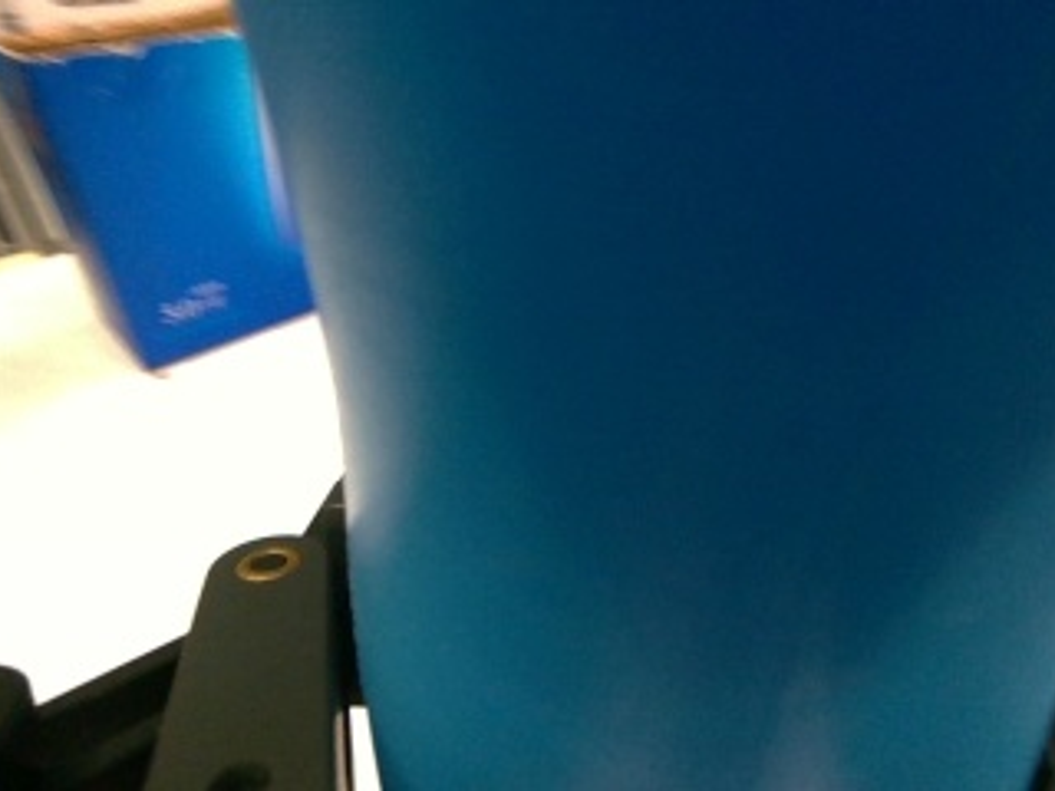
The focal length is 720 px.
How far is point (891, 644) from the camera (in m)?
0.055
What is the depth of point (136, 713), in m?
0.074
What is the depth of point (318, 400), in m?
0.379
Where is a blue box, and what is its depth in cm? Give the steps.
Location: (143, 120)
Opposite edges: (115, 50), (222, 341)
Apparent size = √((222 - 115)² + (341 - 50)²) = 310 px
Actual size ≈ 15.7 cm
Depth = focal length × actual size / apparent size = 720 × 15.7 / 310 = 36.5 cm
